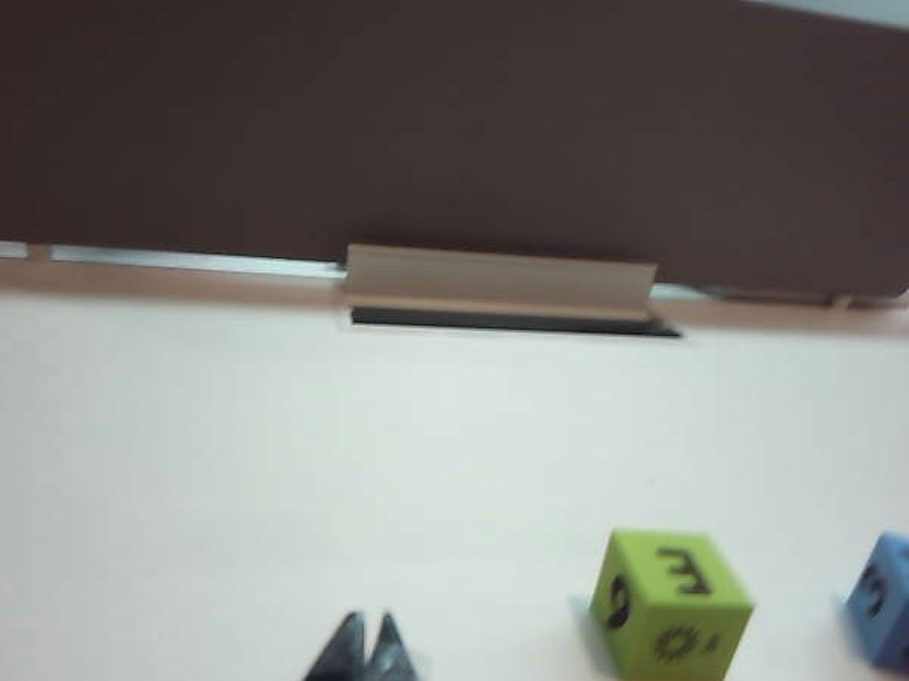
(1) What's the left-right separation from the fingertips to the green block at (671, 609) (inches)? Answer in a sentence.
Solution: The horizontal offset in the image from the tool tip to the green block at (671, 609) is 4.5 in right.
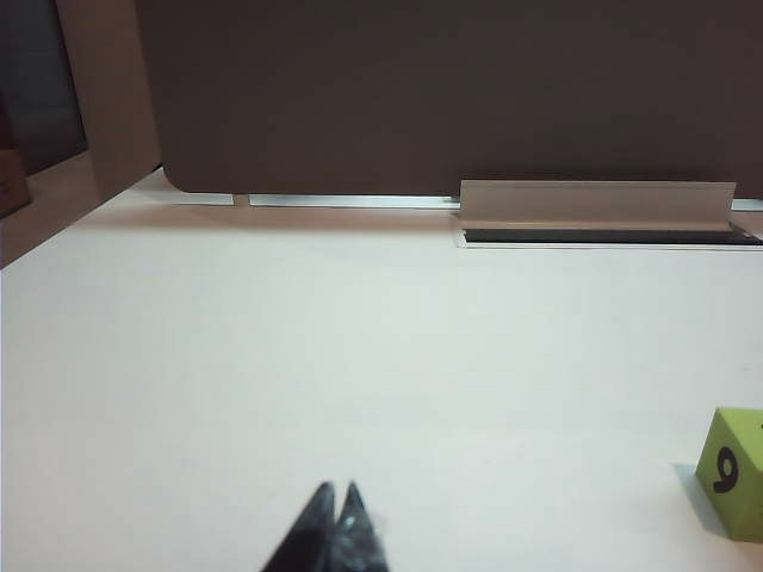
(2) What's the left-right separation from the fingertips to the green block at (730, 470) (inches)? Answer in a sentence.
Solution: The horizontal offset in the image from the tool tip to the green block at (730, 470) is 7.4 in right.
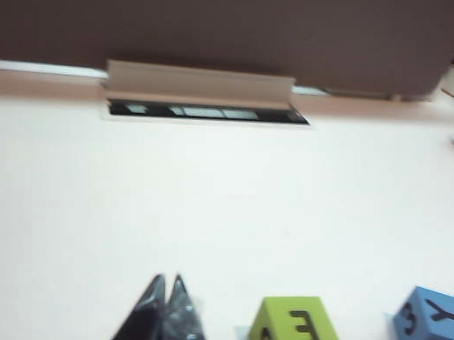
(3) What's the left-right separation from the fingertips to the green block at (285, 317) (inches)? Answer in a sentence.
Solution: The horizontal offset in the image from the tool tip to the green block at (285, 317) is 2.7 in right.
